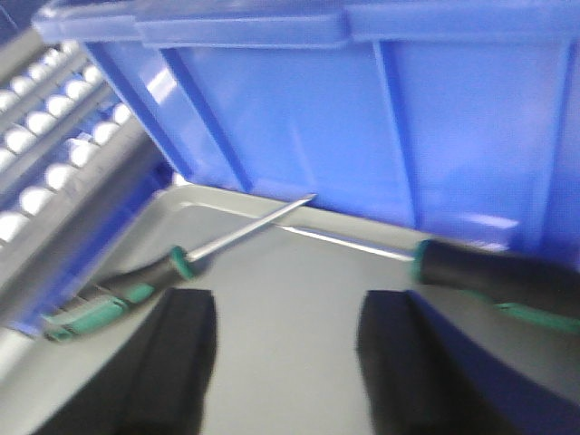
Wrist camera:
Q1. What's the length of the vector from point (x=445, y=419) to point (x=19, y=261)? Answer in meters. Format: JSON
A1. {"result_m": 0.410}

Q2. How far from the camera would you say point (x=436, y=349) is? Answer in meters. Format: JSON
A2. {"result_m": 0.088}

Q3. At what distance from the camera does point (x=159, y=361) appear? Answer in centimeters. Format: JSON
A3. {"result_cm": 8.8}

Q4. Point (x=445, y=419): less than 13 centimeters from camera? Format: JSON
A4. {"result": true}

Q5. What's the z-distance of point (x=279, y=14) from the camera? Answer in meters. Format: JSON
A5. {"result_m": 0.188}

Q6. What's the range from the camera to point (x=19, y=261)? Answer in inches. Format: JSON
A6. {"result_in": 15.3}

